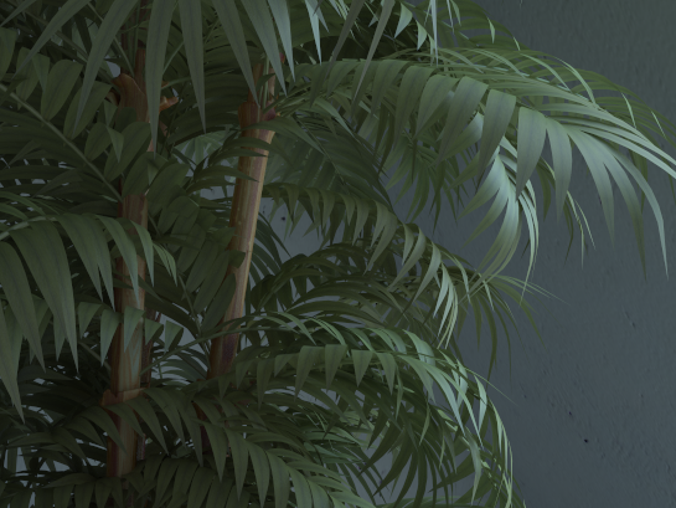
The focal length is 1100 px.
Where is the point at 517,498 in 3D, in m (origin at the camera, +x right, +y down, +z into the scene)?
(0.18, 0.24, 1.07)

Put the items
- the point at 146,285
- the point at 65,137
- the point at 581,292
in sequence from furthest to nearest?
the point at 581,292, the point at 146,285, the point at 65,137

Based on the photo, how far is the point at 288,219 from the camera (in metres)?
1.51

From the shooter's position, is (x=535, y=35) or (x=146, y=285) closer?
(x=146, y=285)

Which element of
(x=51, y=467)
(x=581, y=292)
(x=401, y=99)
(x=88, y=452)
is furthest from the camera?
(x=581, y=292)

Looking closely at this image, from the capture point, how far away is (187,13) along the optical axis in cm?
59

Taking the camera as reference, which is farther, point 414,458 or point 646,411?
point 646,411

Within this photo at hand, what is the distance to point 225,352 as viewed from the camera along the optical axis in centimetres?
98

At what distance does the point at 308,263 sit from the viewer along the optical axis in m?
1.11

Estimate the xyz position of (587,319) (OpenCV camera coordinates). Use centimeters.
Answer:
(47, 12, 203)

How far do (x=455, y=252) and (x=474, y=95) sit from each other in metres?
1.55

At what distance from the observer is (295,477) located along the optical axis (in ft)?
2.78

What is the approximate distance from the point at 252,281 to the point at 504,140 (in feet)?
4.84

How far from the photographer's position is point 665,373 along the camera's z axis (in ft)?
6.38

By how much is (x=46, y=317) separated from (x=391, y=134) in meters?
0.44

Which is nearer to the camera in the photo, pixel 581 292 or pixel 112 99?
pixel 112 99

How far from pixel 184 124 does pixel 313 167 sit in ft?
0.75

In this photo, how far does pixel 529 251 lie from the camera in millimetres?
2051

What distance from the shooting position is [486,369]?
2.38 metres

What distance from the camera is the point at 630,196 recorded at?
0.62m

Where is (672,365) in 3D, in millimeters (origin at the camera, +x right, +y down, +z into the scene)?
(600, 199, 1920)

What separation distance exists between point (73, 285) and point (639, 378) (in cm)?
128

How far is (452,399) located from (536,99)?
491 millimetres
